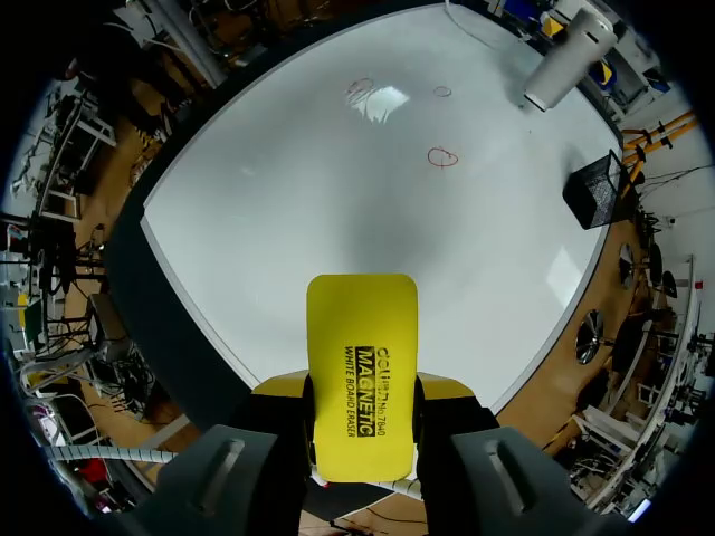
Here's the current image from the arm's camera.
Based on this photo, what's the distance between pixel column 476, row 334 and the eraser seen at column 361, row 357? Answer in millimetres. 193 mm
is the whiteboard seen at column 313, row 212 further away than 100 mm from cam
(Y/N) Y
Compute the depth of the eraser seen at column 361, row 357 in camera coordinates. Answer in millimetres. 95 mm
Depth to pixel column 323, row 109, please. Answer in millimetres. 248 mm
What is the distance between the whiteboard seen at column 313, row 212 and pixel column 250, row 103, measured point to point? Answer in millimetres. 217 mm
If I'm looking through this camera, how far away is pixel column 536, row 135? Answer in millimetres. 242 mm
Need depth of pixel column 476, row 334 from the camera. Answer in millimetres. 236 mm
